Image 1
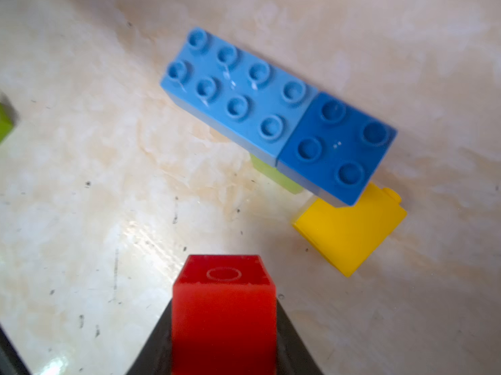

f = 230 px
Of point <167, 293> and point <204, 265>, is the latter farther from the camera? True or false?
false
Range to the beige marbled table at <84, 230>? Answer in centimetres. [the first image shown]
~15.4 centimeters
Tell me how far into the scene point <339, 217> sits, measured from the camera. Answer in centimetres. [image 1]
~11.3 centimeters
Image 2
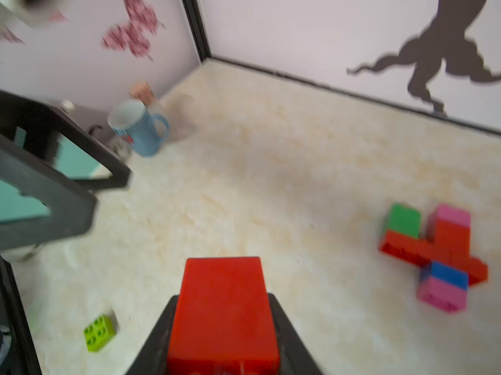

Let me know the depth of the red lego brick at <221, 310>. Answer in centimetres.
~7.5 centimeters
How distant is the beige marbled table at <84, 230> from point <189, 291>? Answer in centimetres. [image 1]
~13.4 centimeters
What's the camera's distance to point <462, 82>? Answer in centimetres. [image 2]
~43.1 centimeters
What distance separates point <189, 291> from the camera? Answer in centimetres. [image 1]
~7.0 centimeters
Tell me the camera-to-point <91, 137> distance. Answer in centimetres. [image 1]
~16.2 centimeters
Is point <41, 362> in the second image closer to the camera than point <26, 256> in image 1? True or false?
false
